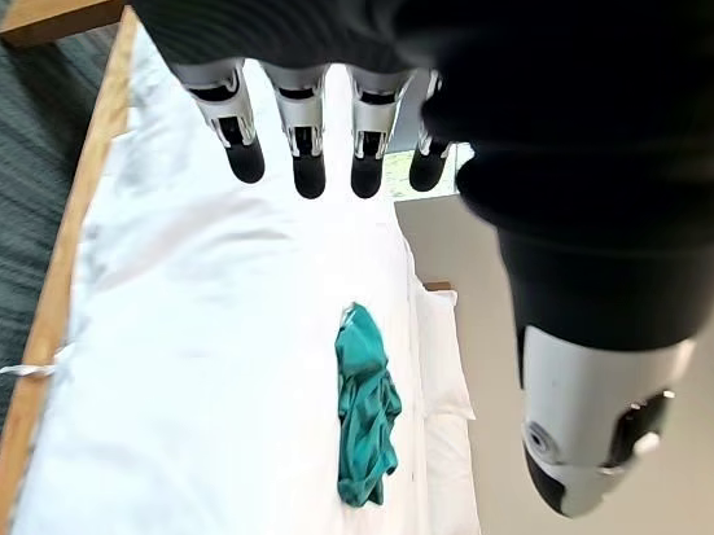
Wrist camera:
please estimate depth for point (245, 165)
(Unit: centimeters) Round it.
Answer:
Somewhere near 17 cm.
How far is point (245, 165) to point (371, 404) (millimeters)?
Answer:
The distance is about 476 mm.
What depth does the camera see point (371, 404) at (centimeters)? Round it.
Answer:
Somewhere near 57 cm.
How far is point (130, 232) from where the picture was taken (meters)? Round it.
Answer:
That's 0.47 m.
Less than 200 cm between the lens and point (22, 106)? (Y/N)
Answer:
Y.
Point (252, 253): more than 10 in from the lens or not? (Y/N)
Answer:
Y.
